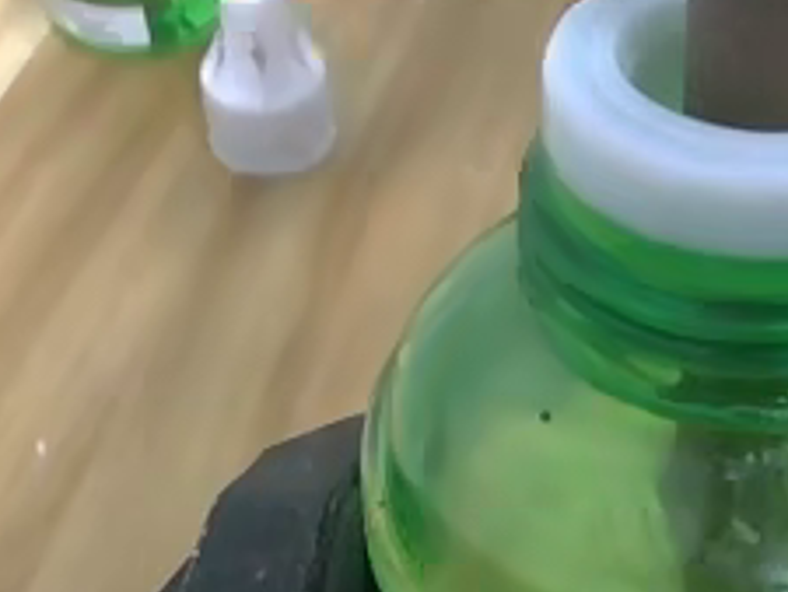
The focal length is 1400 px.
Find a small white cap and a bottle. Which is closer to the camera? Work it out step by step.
Small white cap: pixel (267, 110), depth ≈ 28.8 cm
Bottle: pixel (726, 478), depth ≈ 6.8 cm
Depths: 6.8 < 28.8
Closer to the camera: bottle
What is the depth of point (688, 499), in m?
0.07
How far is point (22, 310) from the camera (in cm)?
27.0
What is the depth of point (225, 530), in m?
0.08
